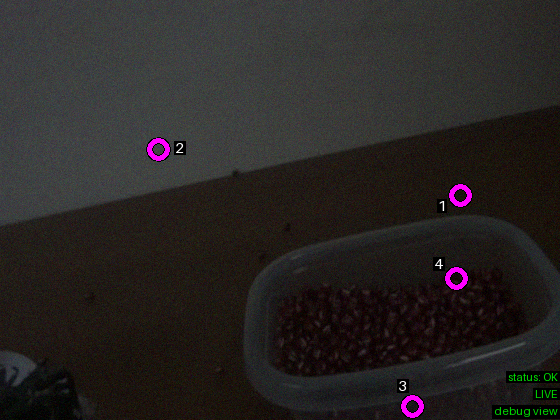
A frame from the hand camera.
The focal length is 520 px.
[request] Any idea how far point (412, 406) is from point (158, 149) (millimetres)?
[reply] 470
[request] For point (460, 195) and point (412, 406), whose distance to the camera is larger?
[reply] point (460, 195)
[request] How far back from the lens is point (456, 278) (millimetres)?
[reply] 305
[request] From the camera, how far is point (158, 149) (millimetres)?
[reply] 628
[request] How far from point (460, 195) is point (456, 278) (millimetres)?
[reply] 188
